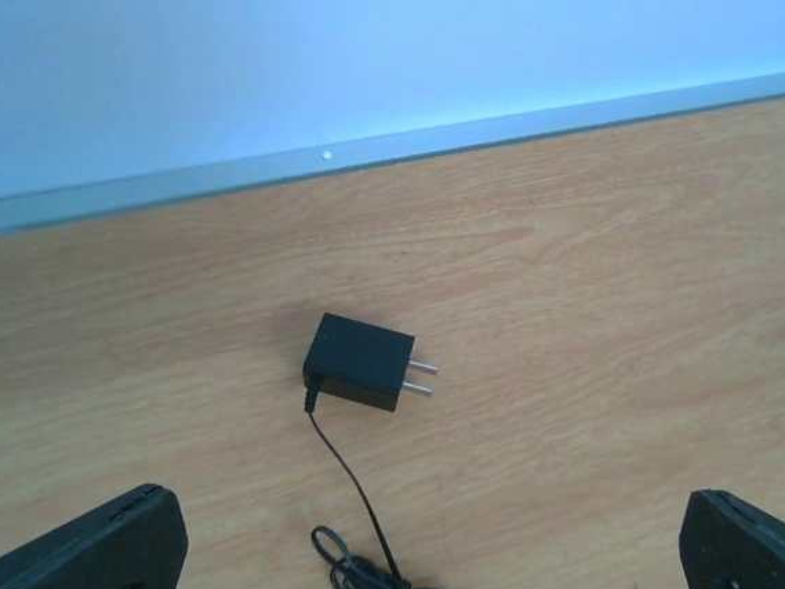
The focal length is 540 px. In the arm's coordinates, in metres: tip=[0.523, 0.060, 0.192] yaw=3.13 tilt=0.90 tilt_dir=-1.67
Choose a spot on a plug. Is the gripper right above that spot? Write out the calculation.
Plug: at (359, 362)
Spot straight below the gripper: (392, 558)
Gap right in the picture ~ -0.022 m
Gap up in the picture ~ 0.087 m
Picture right, in the arm's axes = (cos(yaw), sin(yaw)) = (cos(3.13), sin(3.13)) = (-1.000, 0.012)
Picture up, in the arm's axes = (-sin(yaw), cos(yaw)) = (-0.012, -1.000)
Move = gap right * picture right + gap up * picture up = -0.022 * (-1.000, 0.012) + 0.087 * (-0.012, -1.000) = (0.021, -0.087) m
New position = tip + move = (0.523, 0.060) + (0.021, -0.087) = (0.544, -0.027) m
Distance to move = sqrt(0.021**2 + (-0.087)**2) = 0.089 m
Lined up (within 0.02 m)? 0.089 >= 0.02, so no
